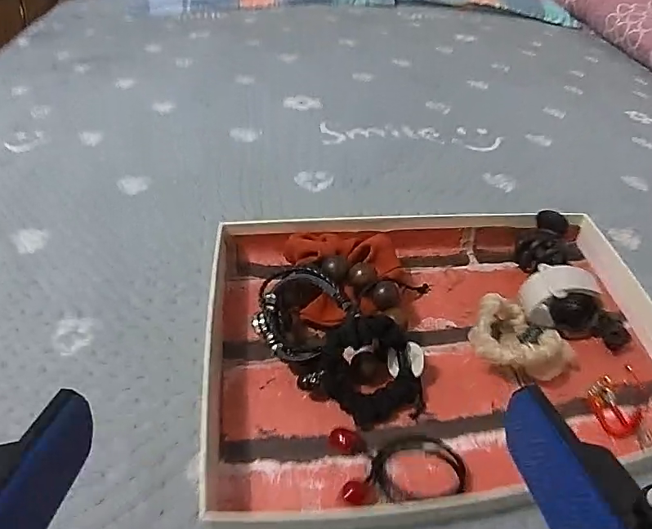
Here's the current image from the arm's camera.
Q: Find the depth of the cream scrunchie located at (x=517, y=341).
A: 32.8 centimeters
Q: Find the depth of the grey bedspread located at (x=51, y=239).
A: 41.7 centimeters
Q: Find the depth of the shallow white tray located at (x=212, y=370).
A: 29.1 centimeters
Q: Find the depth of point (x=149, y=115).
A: 63.9 centimeters
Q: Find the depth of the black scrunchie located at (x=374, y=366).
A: 31.2 centimeters
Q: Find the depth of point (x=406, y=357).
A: 30.8 centimeters
